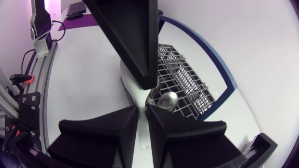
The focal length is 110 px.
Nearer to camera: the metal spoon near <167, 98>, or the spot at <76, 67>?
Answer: The metal spoon near <167, 98>
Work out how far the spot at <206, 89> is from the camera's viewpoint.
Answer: 22.8 cm
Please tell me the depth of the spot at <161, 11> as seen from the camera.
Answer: 91.7 cm
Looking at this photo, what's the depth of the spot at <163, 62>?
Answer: 24.1 cm
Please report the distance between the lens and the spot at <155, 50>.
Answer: 6.4 cm
